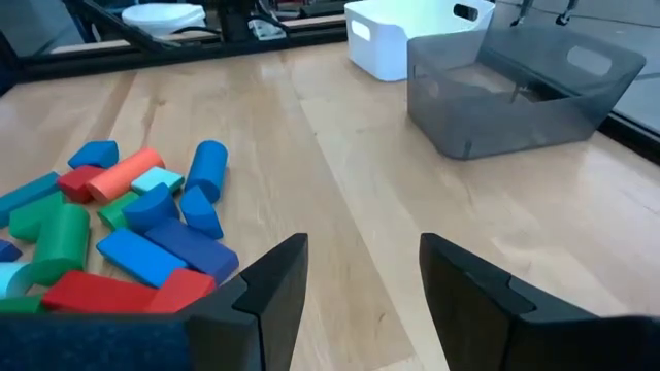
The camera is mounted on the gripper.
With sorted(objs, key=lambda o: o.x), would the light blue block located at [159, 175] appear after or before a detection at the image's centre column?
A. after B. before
B
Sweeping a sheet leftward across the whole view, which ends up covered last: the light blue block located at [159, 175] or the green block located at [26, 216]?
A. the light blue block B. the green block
B
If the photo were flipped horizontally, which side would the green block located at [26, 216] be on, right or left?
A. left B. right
B
